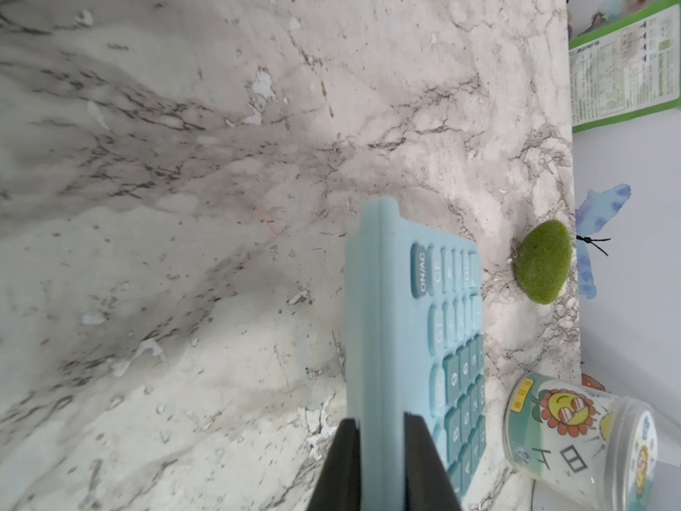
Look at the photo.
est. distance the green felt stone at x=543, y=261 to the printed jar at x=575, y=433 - 12 centimetres.
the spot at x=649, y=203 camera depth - 34 centimetres.
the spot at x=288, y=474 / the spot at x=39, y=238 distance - 13 centimetres.
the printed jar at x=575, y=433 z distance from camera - 22 centimetres.
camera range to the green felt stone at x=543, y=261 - 25 centimetres.
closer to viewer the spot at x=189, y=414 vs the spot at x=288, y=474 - The spot at x=189, y=414.
